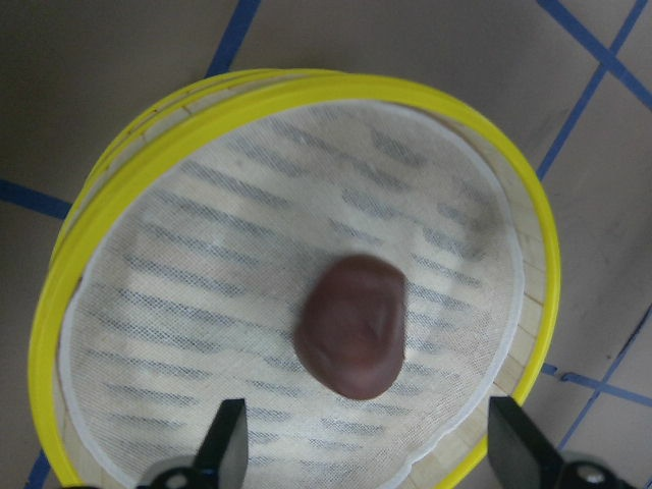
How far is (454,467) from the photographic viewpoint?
0.826 feet

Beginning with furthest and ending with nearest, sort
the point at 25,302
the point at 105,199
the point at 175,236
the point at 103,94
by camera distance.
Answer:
the point at 25,302, the point at 103,94, the point at 175,236, the point at 105,199

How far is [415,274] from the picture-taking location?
9.18 inches

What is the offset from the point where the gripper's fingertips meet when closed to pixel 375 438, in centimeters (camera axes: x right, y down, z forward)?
(1.3, 5.0, 10.3)

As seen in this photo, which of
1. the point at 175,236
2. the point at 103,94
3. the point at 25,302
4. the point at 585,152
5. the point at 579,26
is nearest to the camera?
the point at 175,236

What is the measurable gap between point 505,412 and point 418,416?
14.0 centimetres

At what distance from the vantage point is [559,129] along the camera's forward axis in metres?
0.35

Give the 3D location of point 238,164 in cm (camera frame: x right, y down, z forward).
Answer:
(-3.4, -3.0, 17.6)

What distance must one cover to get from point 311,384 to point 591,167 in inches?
11.47

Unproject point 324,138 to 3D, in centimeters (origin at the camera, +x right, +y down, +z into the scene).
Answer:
(-0.2, -4.1, 18.5)

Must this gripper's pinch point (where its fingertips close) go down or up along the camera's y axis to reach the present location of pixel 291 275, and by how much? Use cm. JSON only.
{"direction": "up", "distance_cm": 4.4}

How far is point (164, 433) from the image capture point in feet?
0.68

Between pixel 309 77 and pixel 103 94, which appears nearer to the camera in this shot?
pixel 309 77

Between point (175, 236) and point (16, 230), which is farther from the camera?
point (16, 230)

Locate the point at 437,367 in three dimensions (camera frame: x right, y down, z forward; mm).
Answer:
(59, 68, 261)

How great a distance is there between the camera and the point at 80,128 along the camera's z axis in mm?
233

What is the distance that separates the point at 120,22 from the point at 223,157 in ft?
0.35

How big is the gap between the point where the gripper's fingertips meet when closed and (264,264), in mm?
75

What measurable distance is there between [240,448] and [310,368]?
0.09m

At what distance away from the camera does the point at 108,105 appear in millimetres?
234

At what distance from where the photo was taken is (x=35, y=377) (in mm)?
146

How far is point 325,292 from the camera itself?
8.40 inches

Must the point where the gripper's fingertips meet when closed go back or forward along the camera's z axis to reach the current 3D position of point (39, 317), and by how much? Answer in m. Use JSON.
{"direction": "back", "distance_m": 0.019}

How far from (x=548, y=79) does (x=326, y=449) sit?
284 millimetres

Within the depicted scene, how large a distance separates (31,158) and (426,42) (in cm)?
22.6

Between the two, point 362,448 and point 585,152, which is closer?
point 362,448

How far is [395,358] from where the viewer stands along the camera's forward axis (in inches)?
9.15
